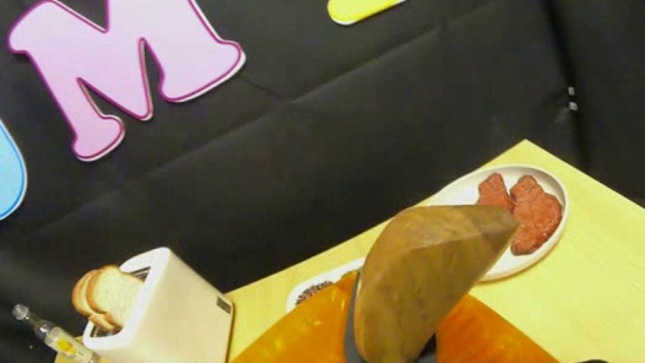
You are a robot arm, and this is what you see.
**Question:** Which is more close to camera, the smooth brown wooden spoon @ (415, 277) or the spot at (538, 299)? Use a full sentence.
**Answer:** Of the spot at (538, 299) and the smooth brown wooden spoon @ (415, 277), the one nearer the lens is the smooth brown wooden spoon @ (415, 277).

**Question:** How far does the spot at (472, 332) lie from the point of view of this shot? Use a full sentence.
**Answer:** The distance from the camera to the spot at (472, 332) is 97 mm.

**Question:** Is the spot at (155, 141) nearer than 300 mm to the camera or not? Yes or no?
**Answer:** no

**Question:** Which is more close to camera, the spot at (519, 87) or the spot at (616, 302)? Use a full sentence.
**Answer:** Of the spot at (616, 302) and the spot at (519, 87), the one nearer the lens is the spot at (616, 302).

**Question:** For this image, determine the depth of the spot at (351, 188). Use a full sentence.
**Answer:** Seen from the camera, the spot at (351, 188) lies at a depth of 721 mm.

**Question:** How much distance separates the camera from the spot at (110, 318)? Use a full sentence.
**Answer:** Measured from the camera, the spot at (110, 318) is 410 mm away.

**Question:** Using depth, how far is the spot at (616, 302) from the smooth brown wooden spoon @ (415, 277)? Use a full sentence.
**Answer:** The 3D distance between the spot at (616, 302) and the smooth brown wooden spoon @ (415, 277) comes to 350 mm.

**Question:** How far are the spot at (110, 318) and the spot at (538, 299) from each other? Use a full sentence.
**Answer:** In the real scene, the spot at (110, 318) and the spot at (538, 299) are separated by 486 mm, point to point.

